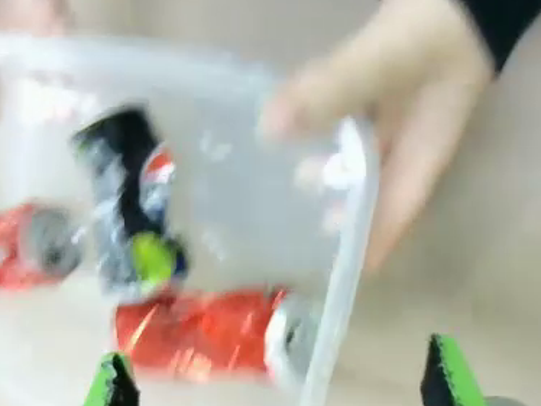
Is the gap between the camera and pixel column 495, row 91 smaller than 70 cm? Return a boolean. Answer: True
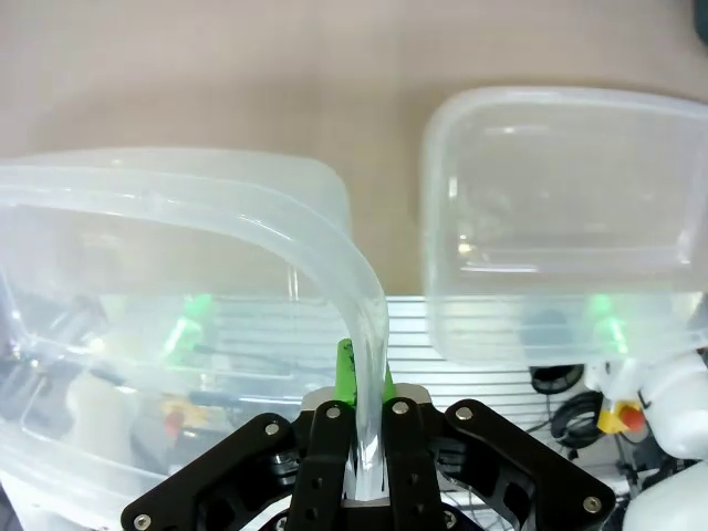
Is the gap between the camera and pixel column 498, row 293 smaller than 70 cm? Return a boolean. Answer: True
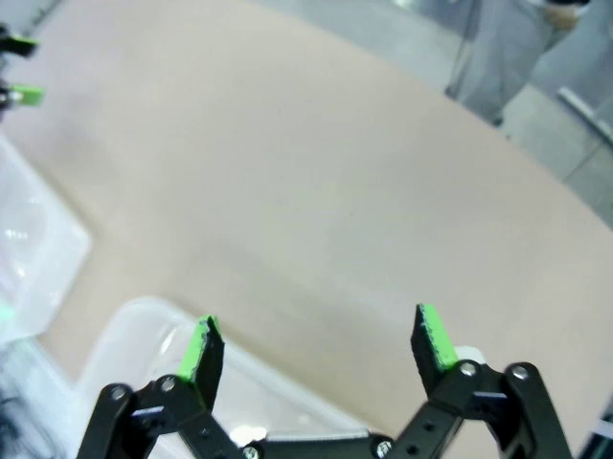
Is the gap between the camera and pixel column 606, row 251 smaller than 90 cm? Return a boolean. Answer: True
